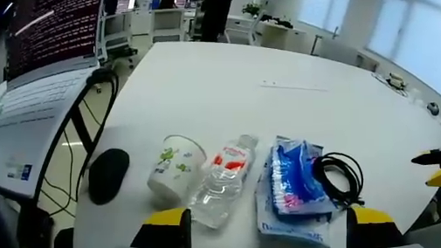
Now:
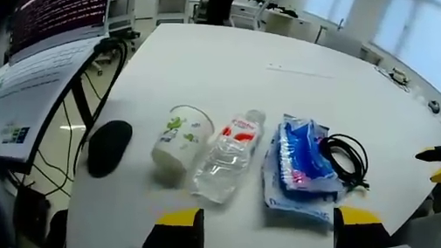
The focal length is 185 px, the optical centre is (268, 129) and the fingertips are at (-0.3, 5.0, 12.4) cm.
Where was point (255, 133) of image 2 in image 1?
[246, 160]
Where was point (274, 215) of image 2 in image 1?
[267, 238]
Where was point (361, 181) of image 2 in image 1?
[355, 198]
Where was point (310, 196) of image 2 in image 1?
[303, 218]
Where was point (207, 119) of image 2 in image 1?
[198, 148]
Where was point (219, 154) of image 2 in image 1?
[212, 182]
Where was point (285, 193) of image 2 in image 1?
[278, 216]
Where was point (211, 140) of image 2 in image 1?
[204, 167]
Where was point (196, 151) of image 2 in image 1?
[189, 180]
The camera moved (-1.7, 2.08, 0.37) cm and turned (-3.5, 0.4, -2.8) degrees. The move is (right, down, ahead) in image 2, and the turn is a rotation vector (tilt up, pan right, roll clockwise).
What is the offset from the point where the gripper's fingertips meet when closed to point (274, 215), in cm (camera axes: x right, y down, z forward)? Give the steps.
In image 1: (267, 238)
Lens distortion: too large to triangulate
Depth by eye ~ 22.2 cm
Right of the camera ~ 0.7 cm
Down from the camera ~ 11.2 cm
From the fingertips = (right, down, depth) - fingertips = (0.7, 11.2, 22.2) - (-0.3, 5.0, 12.4) = (1.0, 6.2, 9.8) cm
Would the fingertips close on that exact spot? no
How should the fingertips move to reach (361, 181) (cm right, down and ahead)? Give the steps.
In image 1: (355, 198)
Lens distortion: noticeable, but triangulation still works here
Corrected for the turn = (355, 198) rotated by (3.5, -0.4, 2.8) degrees = (349, 189)
Shift in x = 349 - 361 = -12 px
Pixels from centre = 349 - 268 = 81 px
Depth = (focal length * move right - pixels from centre * move ahead) / shift = (185 * (-1.7) - 81 * 0.37) / (-12) = (-314.5 - 29.97) / (-12) = -344.47 / (-12) = 28.7 cm
Right of the camera ~ 16.2 cm
Down from the camera ~ 9.1 cm
From the fingertips = (right, down, depth) - fingertips = (16.2, 9.1, 28.7) - (-0.3, 5.0, 12.4) = (16.5, 4.1, 16.3) cm
Would the fingertips close on that exact spot? no
